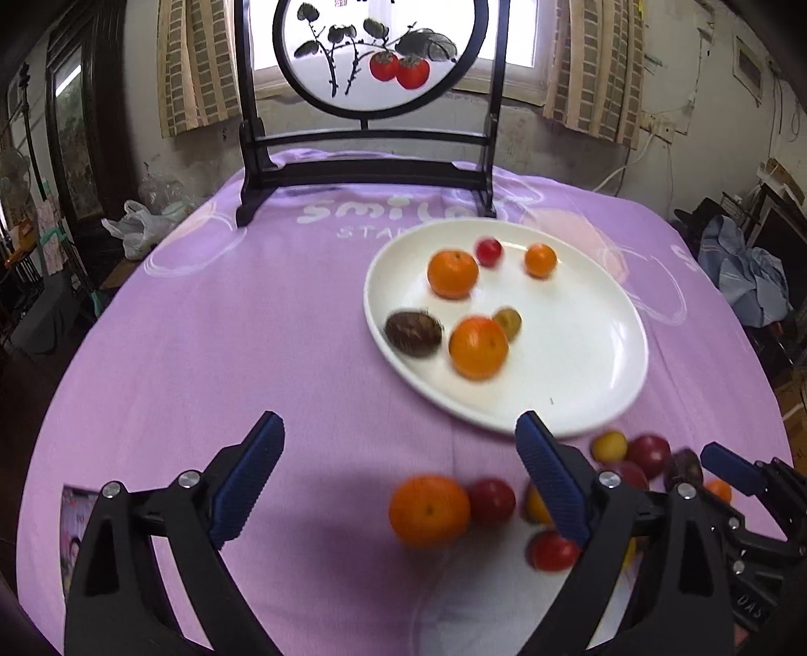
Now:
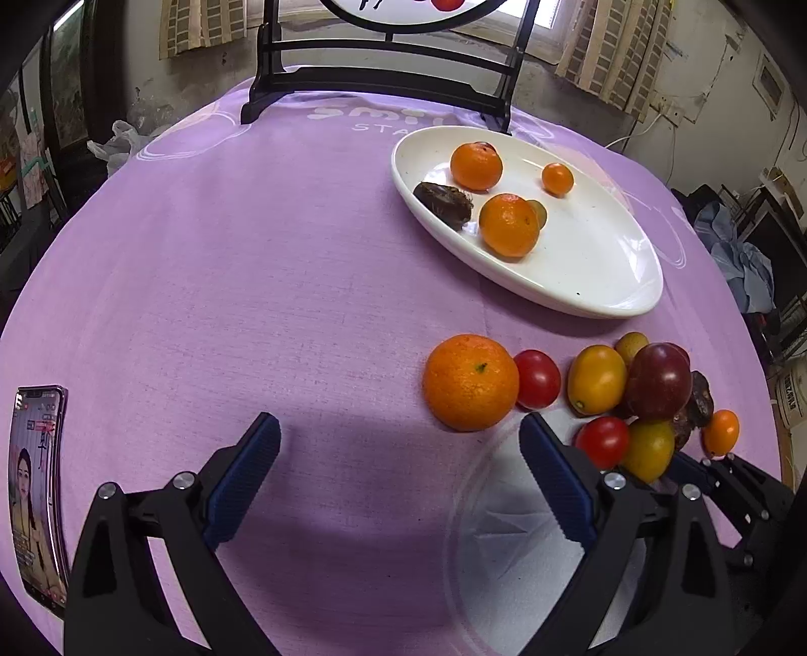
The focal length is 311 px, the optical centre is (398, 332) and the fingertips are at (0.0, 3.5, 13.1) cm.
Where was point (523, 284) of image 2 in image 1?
[484, 422]
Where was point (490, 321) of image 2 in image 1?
[457, 447]
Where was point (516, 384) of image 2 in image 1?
[467, 517]
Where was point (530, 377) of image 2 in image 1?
[484, 504]
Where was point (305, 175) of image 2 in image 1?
[294, 301]
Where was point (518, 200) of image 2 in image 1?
[484, 323]
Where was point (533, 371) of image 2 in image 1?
[487, 498]
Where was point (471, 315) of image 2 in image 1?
[441, 444]
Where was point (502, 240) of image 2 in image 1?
[469, 366]
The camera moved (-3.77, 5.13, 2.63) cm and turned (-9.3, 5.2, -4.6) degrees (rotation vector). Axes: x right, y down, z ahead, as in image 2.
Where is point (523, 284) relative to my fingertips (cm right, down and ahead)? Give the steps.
Match in image 1: (484, 422)
Lens distortion: too large to triangulate
Depth: about 15.2 cm
Right of the camera: about 6.5 cm
Down from the camera: about -2.5 cm
From the fingertips = (right, down, depth) - fingertips = (6.5, -2.5, 15.2) - (0.0, 3.5, 13.1) = (6.5, -6.0, 2.1) cm
Would closing now pinch that exact spot? no
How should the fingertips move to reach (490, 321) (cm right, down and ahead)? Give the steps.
Match in image 1: (457, 447)
Lens distortion: too large to triangulate
Depth: about 17.7 cm
Right of the camera: about 5.4 cm
Down from the camera: about -0.6 cm
From the fingertips = (right, down, depth) - fingertips = (5.4, -0.6, 17.7) - (0.0, 3.5, 13.1) = (5.4, -4.1, 4.6) cm
Would closing now pinch that exact spot? no
